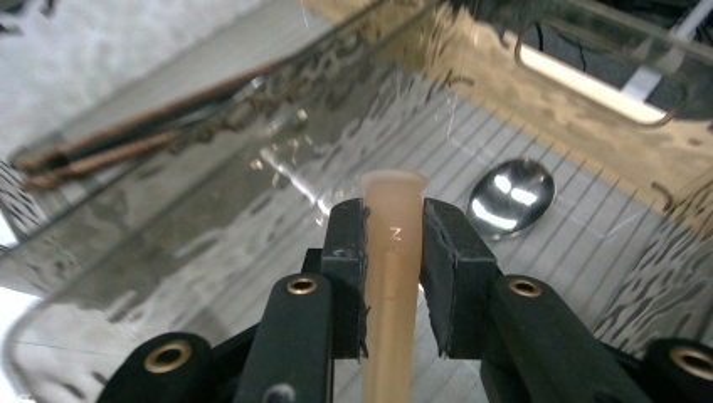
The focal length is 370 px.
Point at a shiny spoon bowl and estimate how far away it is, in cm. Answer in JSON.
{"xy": [512, 200], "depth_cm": 18.2}
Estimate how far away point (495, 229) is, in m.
0.187
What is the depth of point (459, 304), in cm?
6.9
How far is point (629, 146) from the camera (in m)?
0.197
